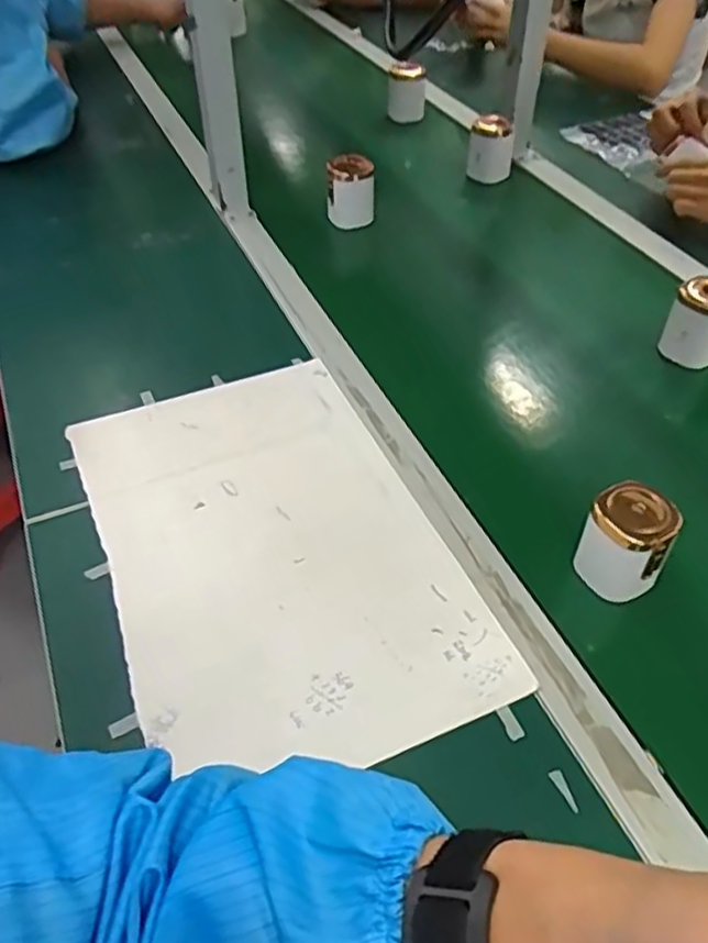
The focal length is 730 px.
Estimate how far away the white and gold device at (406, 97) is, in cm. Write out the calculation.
Edge pixels: (408, 61), (404, 124)
Real size ≈ 10.0 cm
Size in pixels = √((408 - 404)² + (124 - 61)²) = 63 px
Distance from the camera = focal length × real size / size in pixels = 730 × 10.0 / 63 = 115.9 cm
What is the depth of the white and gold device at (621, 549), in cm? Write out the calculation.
Edge pixels: (651, 488), (600, 598)
Real size ≈ 8.9 cm
Size in pixels = √((651 - 600)² + (598 - 488)²) = 121 px
Distance from the camera = focal length × real size / size in pixels = 730 × 8.9 / 121 = 53.7 cm
